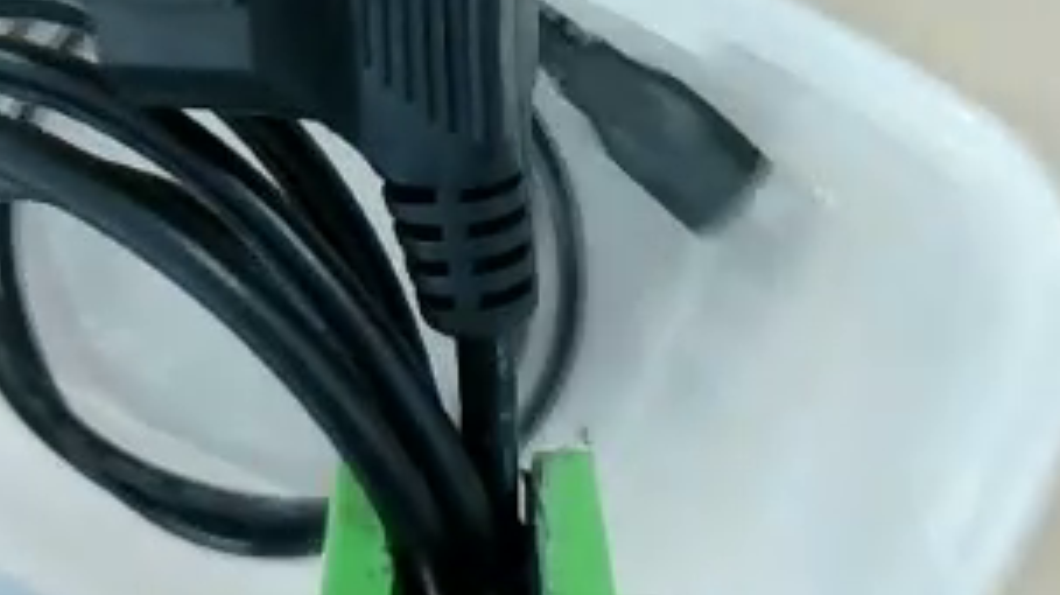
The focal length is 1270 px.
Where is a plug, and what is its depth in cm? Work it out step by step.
Pixel: (659, 127)
Edges: (601, 147), (673, 75)
Apparent size = √((673 − 601)² + (147 − 75)²) = 102 px
Physical size ≈ 2.1 cm
Depth = focal length × physical size ÷ apparent size = 1270 × 2.1 ÷ 102 = 26.1 cm
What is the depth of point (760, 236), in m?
0.291
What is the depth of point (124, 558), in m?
0.320
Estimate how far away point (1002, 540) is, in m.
0.185
